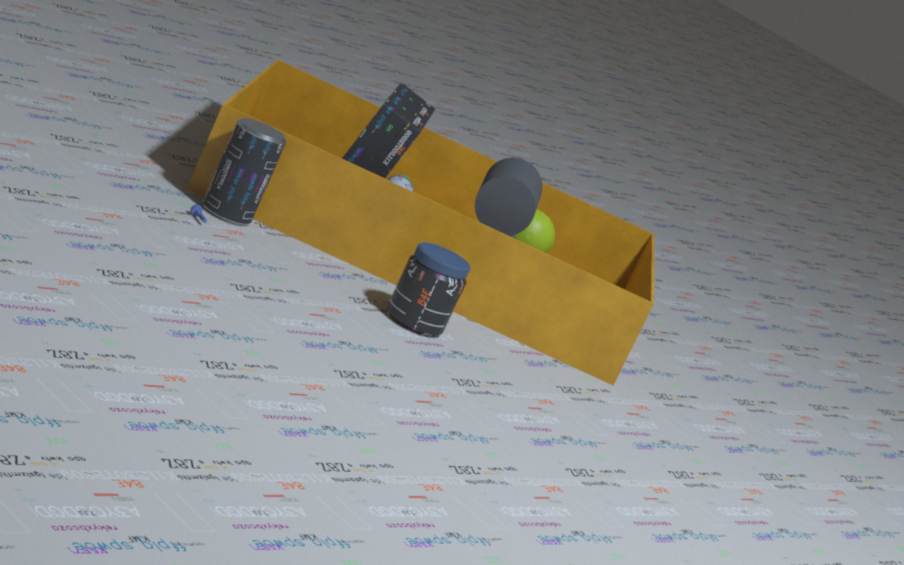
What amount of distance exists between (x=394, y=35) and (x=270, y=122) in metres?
1.308

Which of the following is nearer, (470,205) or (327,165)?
(327,165)

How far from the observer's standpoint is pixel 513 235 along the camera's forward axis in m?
2.804

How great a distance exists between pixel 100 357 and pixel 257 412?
0.164 metres

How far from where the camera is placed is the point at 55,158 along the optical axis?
8.469 feet

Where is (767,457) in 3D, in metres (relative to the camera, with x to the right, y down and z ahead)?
(0.404, 0.224, 2.717)

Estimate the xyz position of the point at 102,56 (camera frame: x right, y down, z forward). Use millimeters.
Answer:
(-518, -334, 3143)

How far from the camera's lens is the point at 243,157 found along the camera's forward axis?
103.04 inches

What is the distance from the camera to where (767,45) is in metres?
7.254

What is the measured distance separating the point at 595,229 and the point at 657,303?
20.9 cm

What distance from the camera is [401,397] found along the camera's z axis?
232.4 cm

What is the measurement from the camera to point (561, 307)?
8.844 ft

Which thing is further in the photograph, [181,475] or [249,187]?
[249,187]

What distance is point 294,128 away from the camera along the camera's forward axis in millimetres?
3077

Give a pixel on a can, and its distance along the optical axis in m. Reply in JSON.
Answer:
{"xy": [244, 171], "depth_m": 2.621}

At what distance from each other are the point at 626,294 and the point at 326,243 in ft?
1.267

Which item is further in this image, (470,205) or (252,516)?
(470,205)

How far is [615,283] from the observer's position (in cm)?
308.9

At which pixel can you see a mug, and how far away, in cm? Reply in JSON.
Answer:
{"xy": [509, 196], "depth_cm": 270.7}
